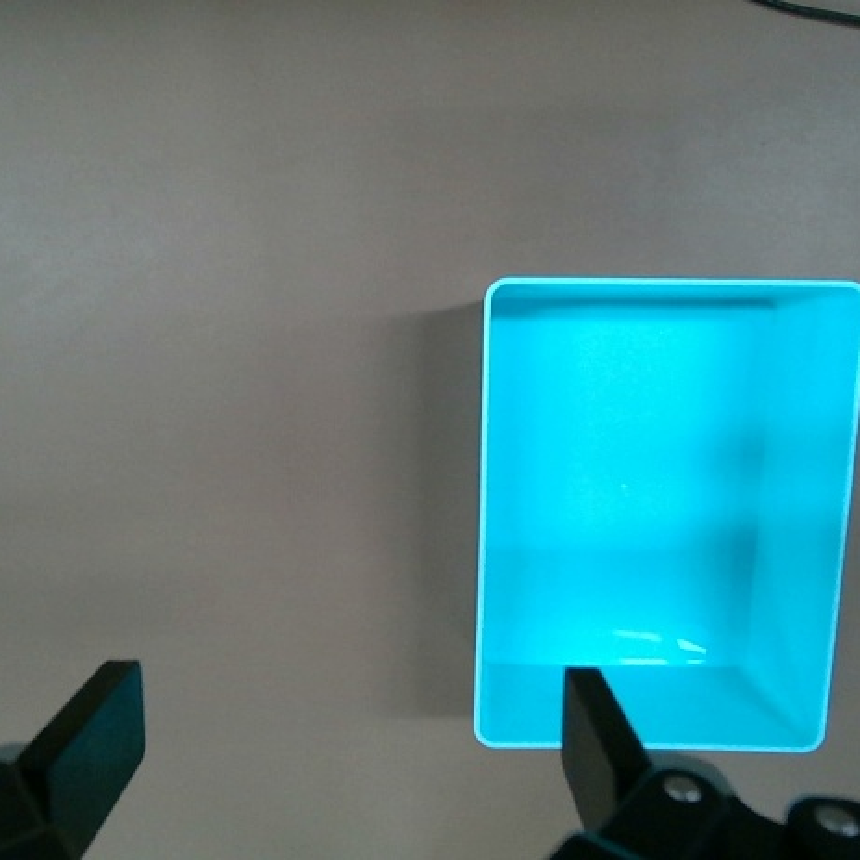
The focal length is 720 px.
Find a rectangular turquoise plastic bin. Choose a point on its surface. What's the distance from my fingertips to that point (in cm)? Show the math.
Where the fingertips would meet: at (359, 679), depth ≈ 16.4 cm
Rectangular turquoise plastic bin: at (671, 419), depth ≈ 55.4 cm
Forward = object depth - fingertip depth = 55.4 - 16.4 = 39.0 cm
Right of the fingertips ≈ 21.6 cm
Down from the fingertips ≈ -5.8 cm
Distance = √(forward² + right² + down²) = √(39.0² + 21.6² + (-5.8)²) = 45.0 cm
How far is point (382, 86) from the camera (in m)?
0.53
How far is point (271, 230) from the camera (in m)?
0.54
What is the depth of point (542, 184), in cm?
53.4
